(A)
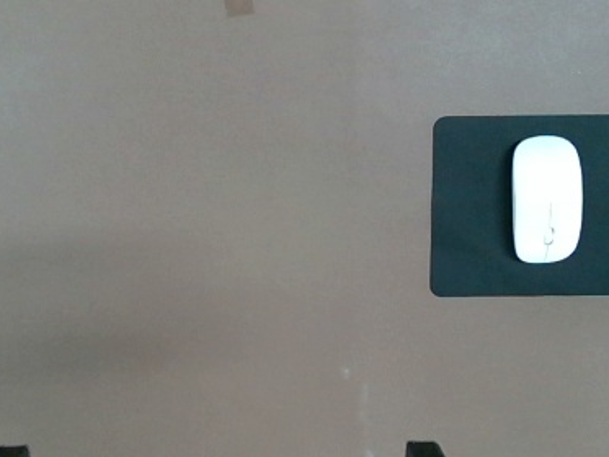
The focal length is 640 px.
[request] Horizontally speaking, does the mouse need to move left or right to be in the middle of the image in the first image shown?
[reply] left
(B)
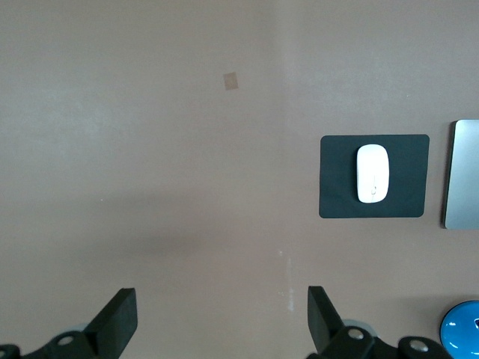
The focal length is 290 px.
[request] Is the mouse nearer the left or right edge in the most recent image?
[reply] right
